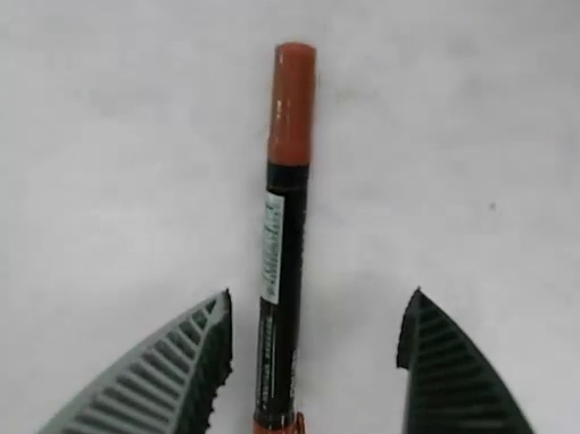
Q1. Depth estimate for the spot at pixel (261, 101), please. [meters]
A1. 0.140

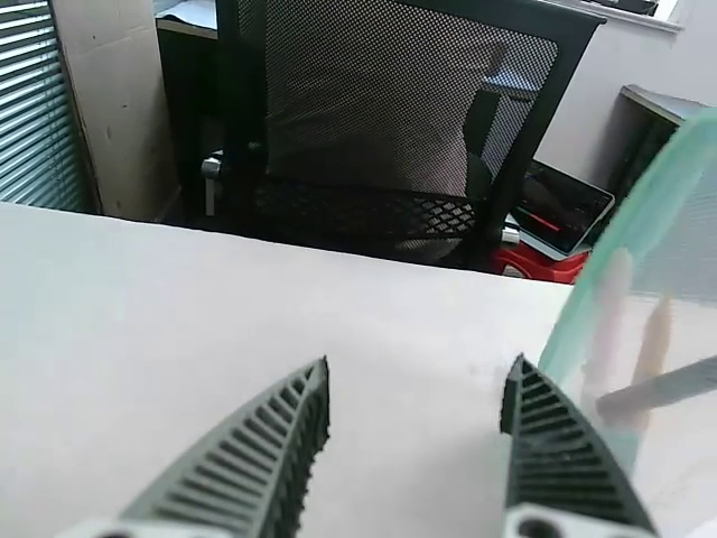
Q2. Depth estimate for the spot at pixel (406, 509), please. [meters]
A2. 0.266

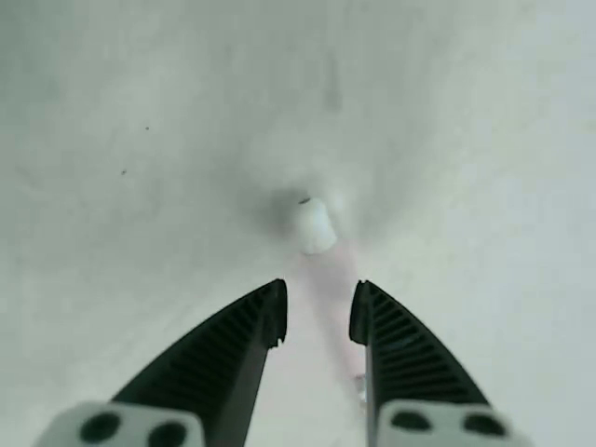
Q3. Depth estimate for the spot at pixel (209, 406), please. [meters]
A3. 0.088

